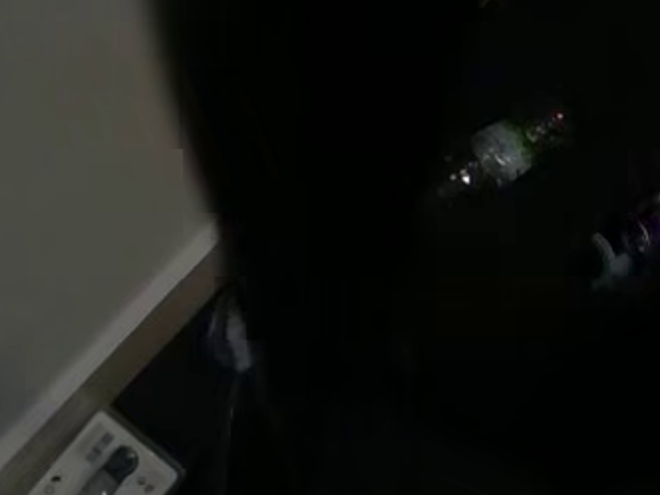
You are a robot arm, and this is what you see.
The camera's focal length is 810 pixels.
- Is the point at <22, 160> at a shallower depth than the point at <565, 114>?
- Yes.
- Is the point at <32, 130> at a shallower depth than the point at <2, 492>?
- Yes.
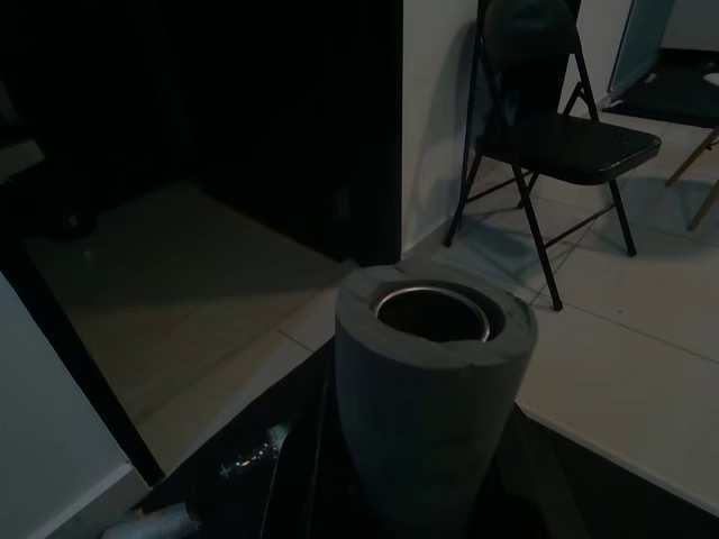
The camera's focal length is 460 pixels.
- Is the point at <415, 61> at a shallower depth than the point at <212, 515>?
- No.
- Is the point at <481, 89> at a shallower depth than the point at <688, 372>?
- No.
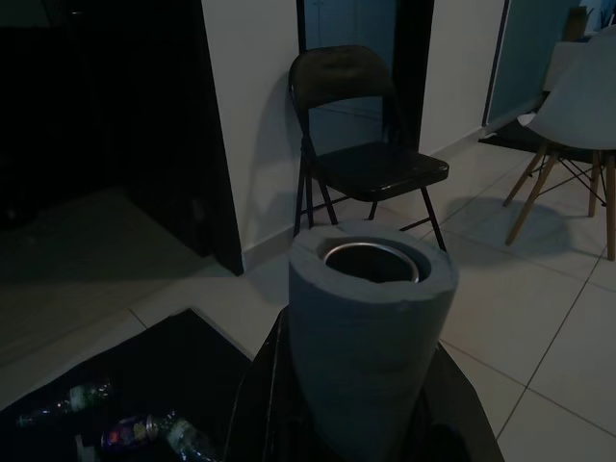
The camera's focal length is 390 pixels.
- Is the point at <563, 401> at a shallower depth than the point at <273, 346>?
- No.
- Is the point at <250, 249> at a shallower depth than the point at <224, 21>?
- No.
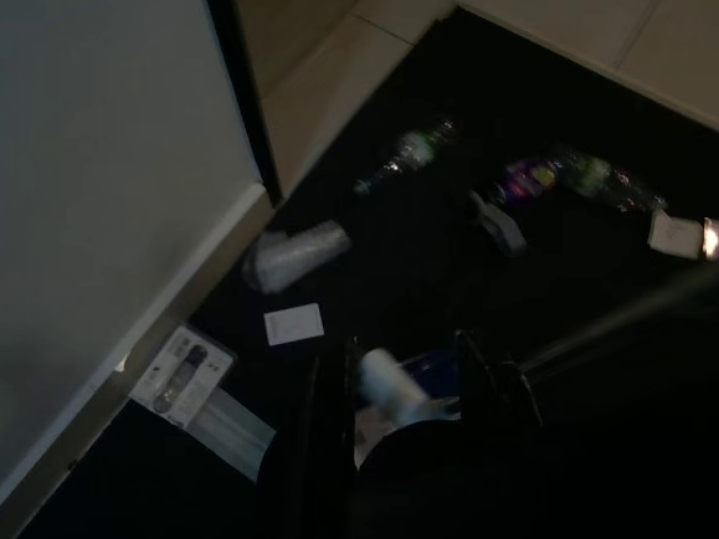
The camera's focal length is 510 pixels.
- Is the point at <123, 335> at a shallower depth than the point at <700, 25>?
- Yes.
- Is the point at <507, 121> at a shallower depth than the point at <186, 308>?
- No.
